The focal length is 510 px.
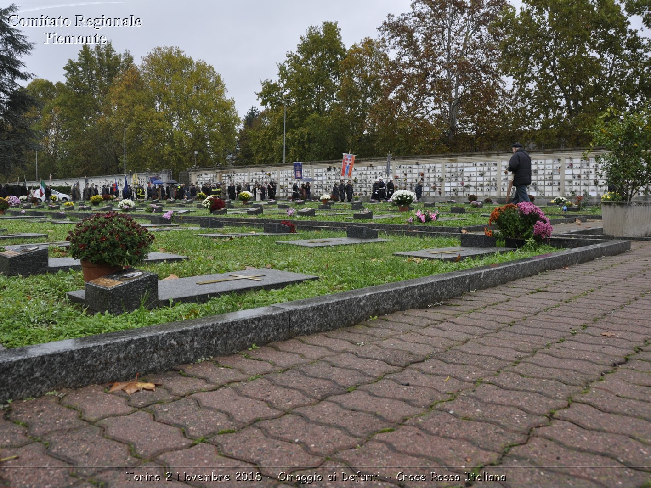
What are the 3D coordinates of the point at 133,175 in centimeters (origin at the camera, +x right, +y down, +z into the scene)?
(-2057, -739, 5433)

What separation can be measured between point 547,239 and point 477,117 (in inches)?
1197

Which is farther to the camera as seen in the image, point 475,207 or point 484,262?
point 475,207

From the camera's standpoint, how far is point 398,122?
3688 cm

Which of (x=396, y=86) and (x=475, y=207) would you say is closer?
(x=475, y=207)

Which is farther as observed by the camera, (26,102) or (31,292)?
(26,102)

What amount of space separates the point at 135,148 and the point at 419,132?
118 ft

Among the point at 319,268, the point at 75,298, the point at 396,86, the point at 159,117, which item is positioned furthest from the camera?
the point at 159,117

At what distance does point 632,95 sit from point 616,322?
34.3 metres

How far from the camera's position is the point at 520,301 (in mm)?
5251

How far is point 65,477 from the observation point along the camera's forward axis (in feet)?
6.47

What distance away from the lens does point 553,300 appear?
5.28 metres

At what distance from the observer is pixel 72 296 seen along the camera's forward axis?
453cm

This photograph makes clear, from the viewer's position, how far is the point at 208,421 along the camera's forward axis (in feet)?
8.14

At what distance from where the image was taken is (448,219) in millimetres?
15098

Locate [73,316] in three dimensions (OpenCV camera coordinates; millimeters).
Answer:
(-1976, 573, 3963)

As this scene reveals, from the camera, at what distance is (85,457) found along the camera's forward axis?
2125 millimetres

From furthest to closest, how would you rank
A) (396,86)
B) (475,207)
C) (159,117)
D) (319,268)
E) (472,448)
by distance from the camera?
(159,117), (396,86), (475,207), (319,268), (472,448)

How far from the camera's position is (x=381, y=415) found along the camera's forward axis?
258cm

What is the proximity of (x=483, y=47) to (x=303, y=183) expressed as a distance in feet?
54.1

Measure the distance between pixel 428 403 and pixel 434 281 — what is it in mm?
2538

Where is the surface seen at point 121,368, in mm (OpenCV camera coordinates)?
(-1204, 734, 2985)

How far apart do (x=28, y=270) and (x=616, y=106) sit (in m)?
34.1
